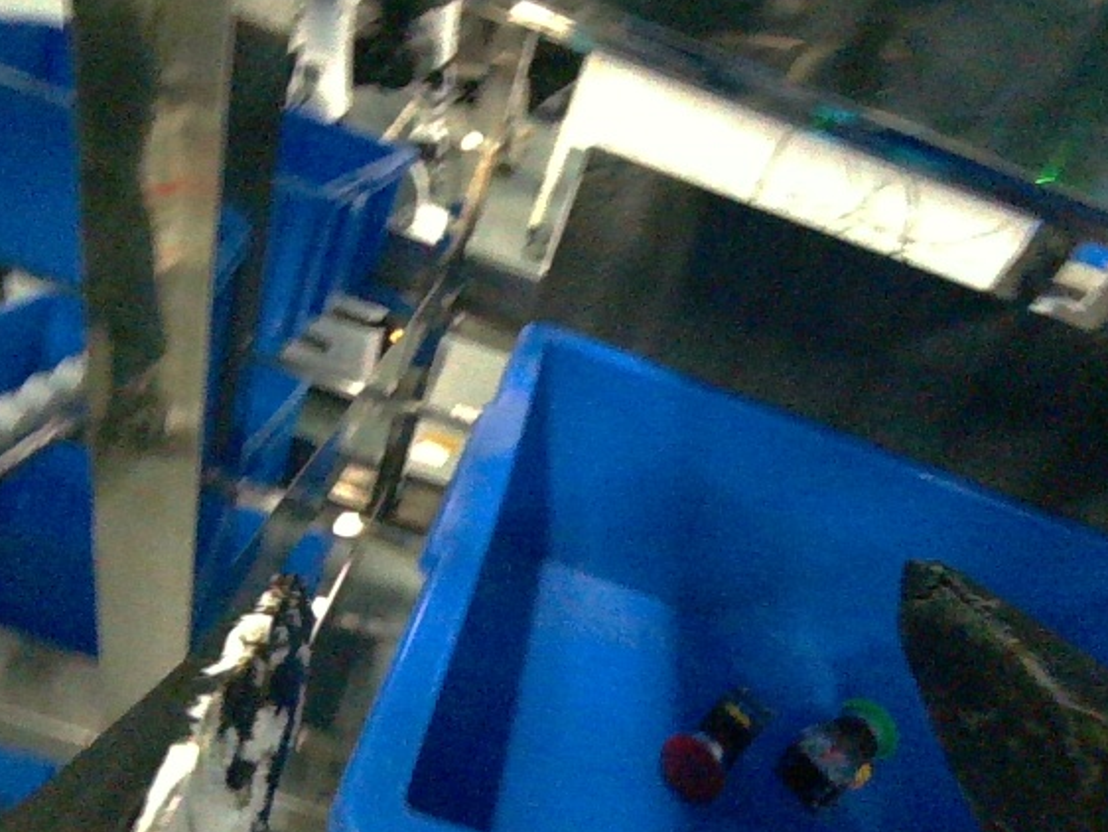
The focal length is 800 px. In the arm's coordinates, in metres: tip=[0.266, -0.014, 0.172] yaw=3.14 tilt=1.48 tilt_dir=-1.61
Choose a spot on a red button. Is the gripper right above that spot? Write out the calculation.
Red button: at (694, 765)
Where the gripper would land: below the image
Gap right in the image ≈ 0.176 m
Gap up in the image ≈ 0.171 m
Image right, in the arm's axes = (cos(yaw), sin(yaw)) = (cos(3.14), sin(3.14)) = (-1.000, 0.002)
Image up, in the arm's axes = (-sin(yaw), cos(yaw)) = (-0.002, -1.000)
Move = gap right · image right + gap up · image up = 0.176 · (-1.000, 0.002) + 0.171 · (-0.002, -1.000) = (-0.176, -0.171) m
Goal = tip + move = (0.266, -0.014) + (-0.176, -0.171) = (0.090, -0.185) m
Length of the move = √((-0.176)² + (-0.171)²) = 0.245 m
Lined up (within 0.02 m)? 0.245 ≥ 0.02, so no
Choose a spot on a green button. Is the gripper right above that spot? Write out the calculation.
Green button: at (842, 752)
Where the gripper would land: below the image
Gap right in the image ≈ 0.273 m
Gap up in the image ≈ 0.191 m
Image right, in the arm's axes = (cos(yaw), sin(yaw)) = (cos(3.14), sin(3.14)) = (-1.000, 0.002)
Image up, in the arm's axes = (-sin(yaw), cos(yaw)) = (-0.002, -1.000)
Move = gap right · image right + gap up · image up = 0.273 · (-1.000, 0.002) + 0.191 · (-0.002, -1.000) = (-0.273, -0.190) m
Goal = tip + move = (0.266, -0.014) + (-0.273, -0.190) = (-0.007, -0.204) m
Length of the move = √((-0.273)² + (-0.190)²) = 0.333 m
Lined up (within 0.02 m)? 0.333 ≥ 0.02, so no
